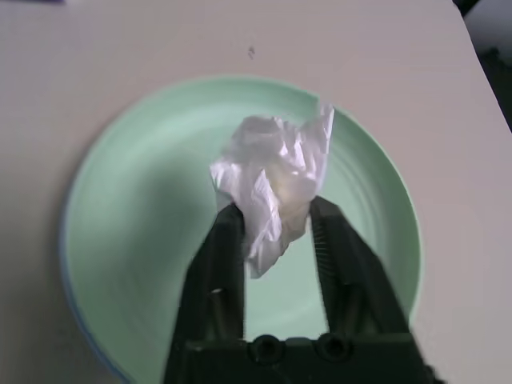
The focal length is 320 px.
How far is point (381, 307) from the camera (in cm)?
7.2
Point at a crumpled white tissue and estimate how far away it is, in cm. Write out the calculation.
Position in the image: (272, 180)
Edge pixels: (213, 180), (316, 195)
Apparent size = √((316 - 213)² + (195 - 180)²) = 104 px
Real size ≈ 4.0 cm
Distance from the camera = focal length · real size / apparent size = 320 · 4.0 / 104 = 12.3 cm
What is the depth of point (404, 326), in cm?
6.8
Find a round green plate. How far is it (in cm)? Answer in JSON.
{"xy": [137, 241], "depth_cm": 17.5}
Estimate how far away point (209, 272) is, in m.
0.087
